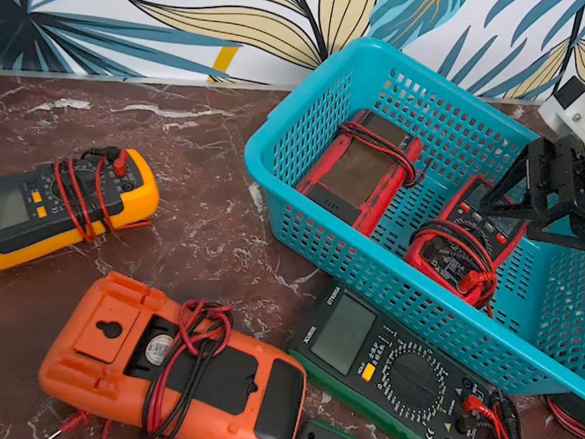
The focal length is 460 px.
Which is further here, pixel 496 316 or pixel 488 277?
pixel 496 316

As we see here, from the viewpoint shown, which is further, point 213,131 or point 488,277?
point 213,131

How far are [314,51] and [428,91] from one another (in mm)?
173

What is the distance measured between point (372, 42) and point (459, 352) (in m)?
0.322

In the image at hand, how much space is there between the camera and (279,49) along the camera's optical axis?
59.3cm

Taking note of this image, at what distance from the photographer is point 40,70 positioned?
547 mm

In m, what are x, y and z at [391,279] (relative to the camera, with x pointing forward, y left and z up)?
(0.381, -0.085, -0.047)

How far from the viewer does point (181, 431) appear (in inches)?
12.52

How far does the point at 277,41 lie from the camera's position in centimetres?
58.4

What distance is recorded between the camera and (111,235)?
1.421 ft

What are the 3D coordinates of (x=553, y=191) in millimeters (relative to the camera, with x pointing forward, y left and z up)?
(375, -225, 23)

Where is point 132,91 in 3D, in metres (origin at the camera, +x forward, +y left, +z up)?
(0.538, 0.177, 0.136)

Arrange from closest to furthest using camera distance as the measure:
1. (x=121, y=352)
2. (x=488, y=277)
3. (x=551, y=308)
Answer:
(x=121, y=352)
(x=488, y=277)
(x=551, y=308)

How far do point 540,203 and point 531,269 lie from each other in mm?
173

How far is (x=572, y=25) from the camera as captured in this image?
2.199 feet

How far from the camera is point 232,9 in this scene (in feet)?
1.772

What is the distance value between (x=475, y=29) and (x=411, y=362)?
0.475m

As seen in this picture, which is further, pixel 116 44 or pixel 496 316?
pixel 116 44

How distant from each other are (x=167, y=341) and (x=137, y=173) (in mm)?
151

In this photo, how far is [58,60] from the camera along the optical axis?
0.543 metres

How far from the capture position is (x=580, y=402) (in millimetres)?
391

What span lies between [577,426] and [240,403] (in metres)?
0.314

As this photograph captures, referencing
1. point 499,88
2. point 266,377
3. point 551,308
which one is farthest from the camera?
point 499,88
